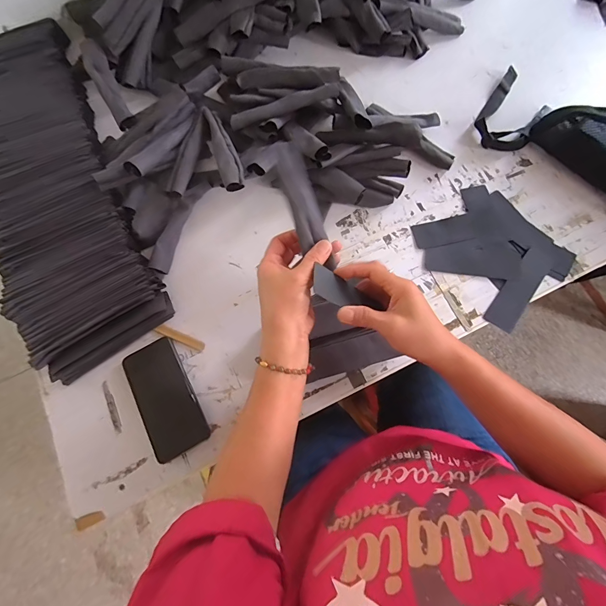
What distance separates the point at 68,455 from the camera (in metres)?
0.510

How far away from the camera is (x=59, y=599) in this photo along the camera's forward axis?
1.230 m

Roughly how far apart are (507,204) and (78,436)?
769 mm

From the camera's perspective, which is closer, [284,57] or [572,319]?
[284,57]

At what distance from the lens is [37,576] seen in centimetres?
126.5

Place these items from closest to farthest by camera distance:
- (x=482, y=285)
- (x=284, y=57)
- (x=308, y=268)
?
(x=308, y=268) → (x=482, y=285) → (x=284, y=57)

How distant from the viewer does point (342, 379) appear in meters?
0.507

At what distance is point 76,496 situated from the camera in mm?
495

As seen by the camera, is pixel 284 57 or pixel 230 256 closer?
pixel 230 256

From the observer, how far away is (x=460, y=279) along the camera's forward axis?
53.3cm

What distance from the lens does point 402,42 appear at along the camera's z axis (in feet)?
2.018

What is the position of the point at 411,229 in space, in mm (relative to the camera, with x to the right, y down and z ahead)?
(186, -125, 556)

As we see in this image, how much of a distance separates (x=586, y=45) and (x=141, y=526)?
5.960 feet

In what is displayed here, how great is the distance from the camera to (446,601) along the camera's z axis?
0.686ft

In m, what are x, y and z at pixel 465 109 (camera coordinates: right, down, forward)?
(0.307, -0.367, 0.602)

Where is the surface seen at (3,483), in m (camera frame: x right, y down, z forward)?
(-1.113, 0.670, 1.350)

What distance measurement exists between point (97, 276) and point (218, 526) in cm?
38.9

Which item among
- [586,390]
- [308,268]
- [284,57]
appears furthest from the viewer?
[586,390]

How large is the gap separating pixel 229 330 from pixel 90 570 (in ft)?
4.154

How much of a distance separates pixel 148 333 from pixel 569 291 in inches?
59.01

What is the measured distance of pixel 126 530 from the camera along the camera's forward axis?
1225 millimetres

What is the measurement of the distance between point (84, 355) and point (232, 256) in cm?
26.4
